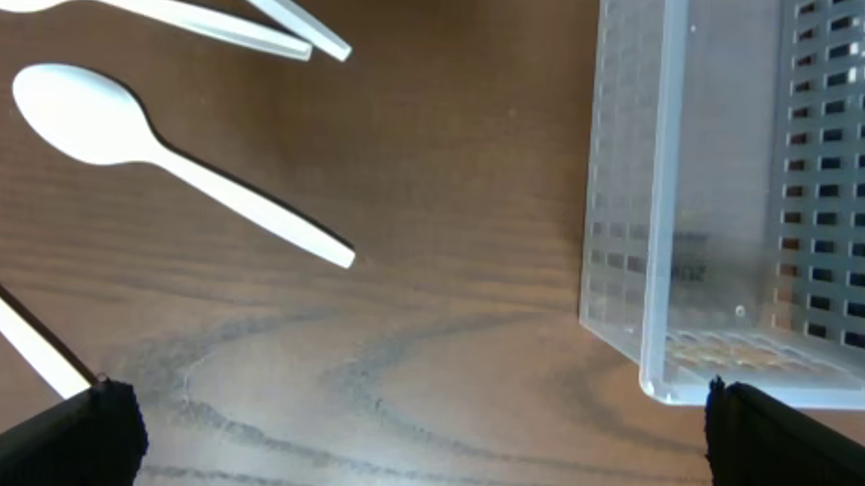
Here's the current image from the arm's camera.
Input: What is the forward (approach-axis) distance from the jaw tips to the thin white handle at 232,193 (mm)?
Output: 180 mm
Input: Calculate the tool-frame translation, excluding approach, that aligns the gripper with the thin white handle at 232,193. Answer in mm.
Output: Left: 85 mm and down: 47 mm
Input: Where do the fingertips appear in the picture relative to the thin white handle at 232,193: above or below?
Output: Below
